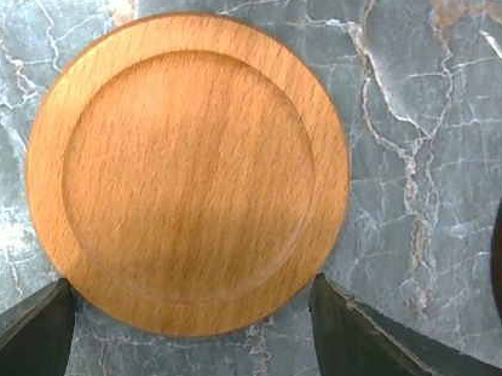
8 in wide hole, the orange-brown coaster at (186, 166) pass or not
Yes
